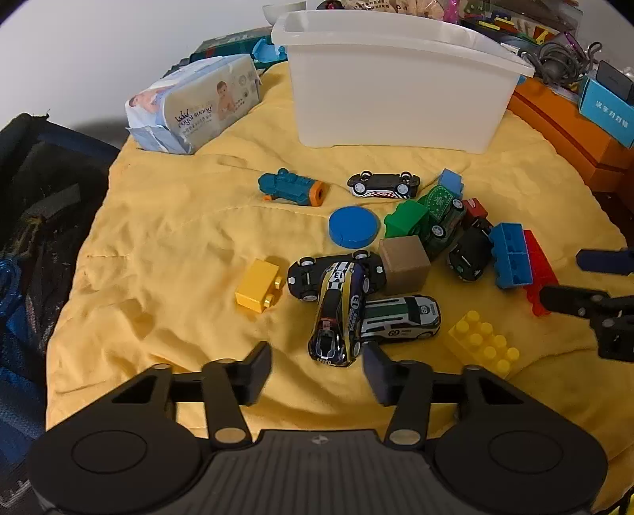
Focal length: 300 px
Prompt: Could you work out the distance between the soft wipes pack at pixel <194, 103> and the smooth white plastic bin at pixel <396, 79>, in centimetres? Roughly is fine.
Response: They're about 22 cm apart.

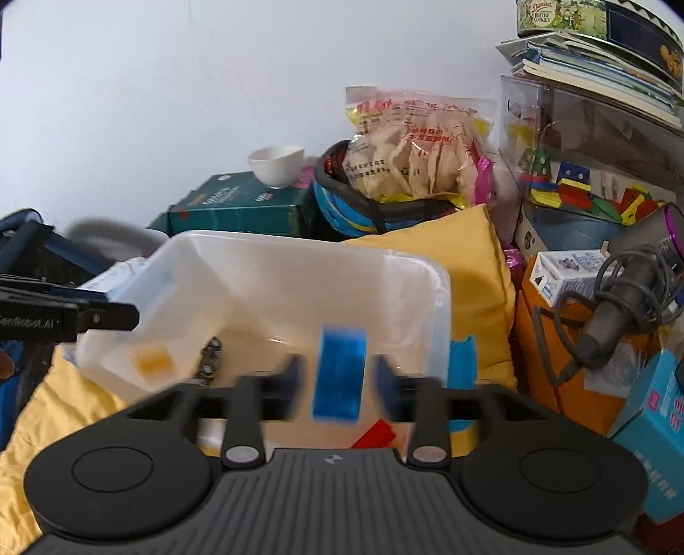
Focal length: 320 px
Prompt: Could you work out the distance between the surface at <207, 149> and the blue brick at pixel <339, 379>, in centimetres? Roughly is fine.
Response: They're about 69 cm apart.

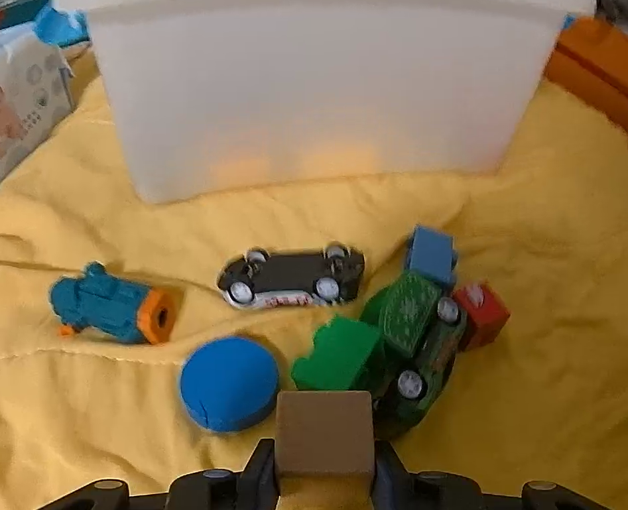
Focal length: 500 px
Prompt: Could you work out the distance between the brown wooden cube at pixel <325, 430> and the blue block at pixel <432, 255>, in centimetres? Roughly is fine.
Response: They're about 12 cm apart.

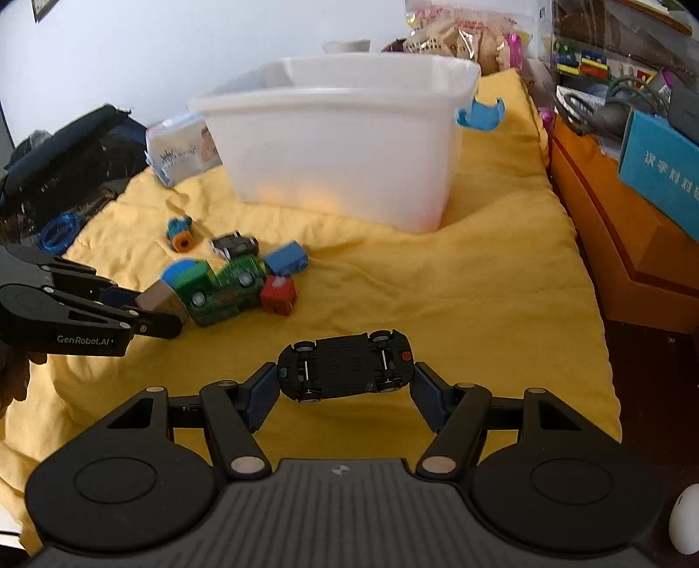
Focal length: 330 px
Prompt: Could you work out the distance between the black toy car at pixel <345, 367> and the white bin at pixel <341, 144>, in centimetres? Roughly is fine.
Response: They're about 19 cm apart.

